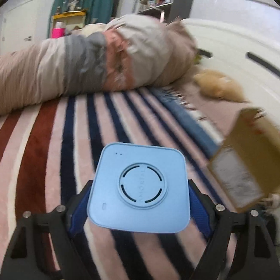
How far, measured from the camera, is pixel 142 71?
47.1 centimetres

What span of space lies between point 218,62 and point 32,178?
1164 mm

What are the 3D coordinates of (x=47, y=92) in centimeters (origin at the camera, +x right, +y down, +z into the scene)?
(-31.7, -16.7, 35.3)

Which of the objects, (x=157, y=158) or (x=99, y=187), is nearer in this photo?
(x=99, y=187)

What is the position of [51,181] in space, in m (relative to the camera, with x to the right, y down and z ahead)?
(-0.167, 0.076, 0.198)

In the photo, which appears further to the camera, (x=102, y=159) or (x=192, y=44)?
(x=192, y=44)

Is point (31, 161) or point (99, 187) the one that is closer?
point (99, 187)

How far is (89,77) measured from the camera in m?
0.407

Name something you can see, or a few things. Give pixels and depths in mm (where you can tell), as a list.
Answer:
- rolled quilt (80, 64): 358 mm
- bed (39, 164): 218 mm
- tan plush toy (220, 88): 439 mm
- brown cardboard box (255, 164)

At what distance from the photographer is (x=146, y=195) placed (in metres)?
0.094

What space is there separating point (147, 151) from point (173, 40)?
1.836 ft

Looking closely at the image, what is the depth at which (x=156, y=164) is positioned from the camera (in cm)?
11.3

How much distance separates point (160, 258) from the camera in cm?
13.8

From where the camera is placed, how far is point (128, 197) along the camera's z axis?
0.091m

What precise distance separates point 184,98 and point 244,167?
45.4 cm

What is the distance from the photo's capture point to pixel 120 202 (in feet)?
0.296

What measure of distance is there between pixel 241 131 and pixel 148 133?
9.07 inches

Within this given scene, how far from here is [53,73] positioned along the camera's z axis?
1.044 ft
